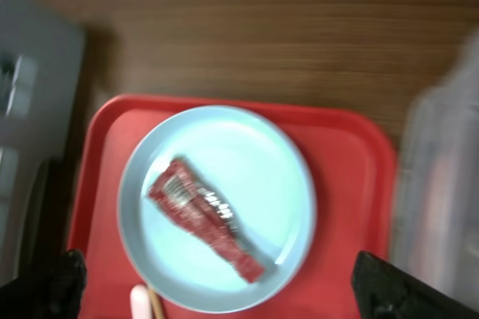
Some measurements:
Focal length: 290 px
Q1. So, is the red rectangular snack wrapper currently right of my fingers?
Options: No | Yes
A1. No

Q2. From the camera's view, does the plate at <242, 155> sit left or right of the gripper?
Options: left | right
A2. right

